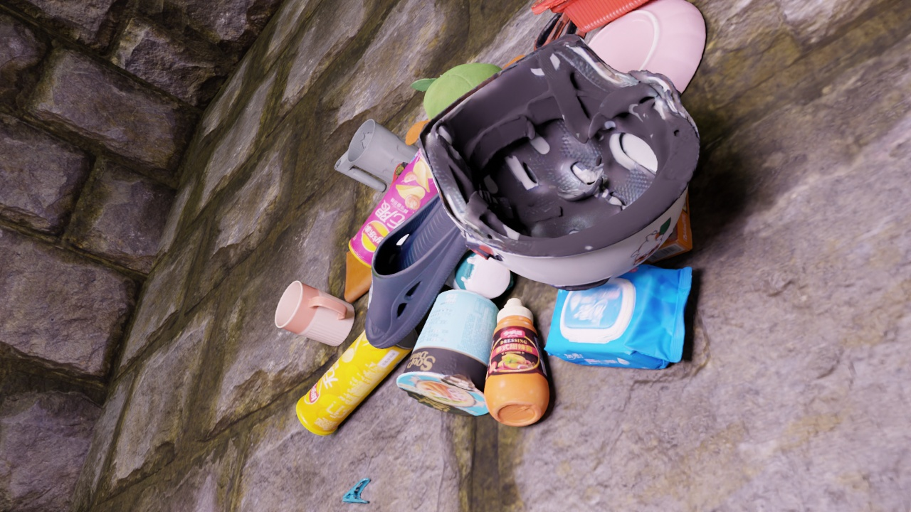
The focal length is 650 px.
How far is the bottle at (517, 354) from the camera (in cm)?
70.5
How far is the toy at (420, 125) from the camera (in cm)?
98.8
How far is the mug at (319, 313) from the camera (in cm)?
108.0
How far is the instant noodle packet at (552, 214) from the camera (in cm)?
77.1
